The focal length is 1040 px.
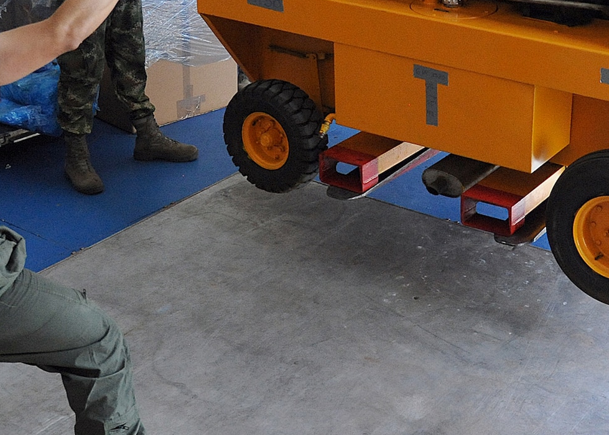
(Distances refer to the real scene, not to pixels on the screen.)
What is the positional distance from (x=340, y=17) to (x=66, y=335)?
5.51ft

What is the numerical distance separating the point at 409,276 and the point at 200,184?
1.52 meters

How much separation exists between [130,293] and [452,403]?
137 cm

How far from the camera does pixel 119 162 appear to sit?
5571mm

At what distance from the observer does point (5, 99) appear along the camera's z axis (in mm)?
5757

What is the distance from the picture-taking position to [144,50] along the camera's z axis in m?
5.47

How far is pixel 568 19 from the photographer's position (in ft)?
11.3

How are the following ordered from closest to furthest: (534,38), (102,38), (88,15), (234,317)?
(88,15)
(534,38)
(234,317)
(102,38)

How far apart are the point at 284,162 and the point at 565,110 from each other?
1197 mm

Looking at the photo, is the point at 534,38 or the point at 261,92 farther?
the point at 261,92

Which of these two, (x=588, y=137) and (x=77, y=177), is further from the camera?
(x=77, y=177)

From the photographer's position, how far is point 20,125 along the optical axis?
18.3 feet

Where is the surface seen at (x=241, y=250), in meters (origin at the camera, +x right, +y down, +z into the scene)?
(-0.27, 0.14, 4.42)

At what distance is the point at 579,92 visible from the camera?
3.26m

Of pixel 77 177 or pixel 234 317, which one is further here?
pixel 77 177

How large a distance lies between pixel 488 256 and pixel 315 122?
929mm

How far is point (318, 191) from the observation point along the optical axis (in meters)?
4.95

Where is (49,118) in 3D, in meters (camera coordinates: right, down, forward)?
(-1.38, -0.54, 5.61)

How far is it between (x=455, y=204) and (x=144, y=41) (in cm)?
186

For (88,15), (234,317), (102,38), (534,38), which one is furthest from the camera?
(102,38)

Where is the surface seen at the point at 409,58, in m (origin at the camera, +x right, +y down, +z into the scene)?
(0.37, -0.56, 3.62)

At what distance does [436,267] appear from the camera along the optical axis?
4.28 meters

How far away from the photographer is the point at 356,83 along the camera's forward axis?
382 centimetres
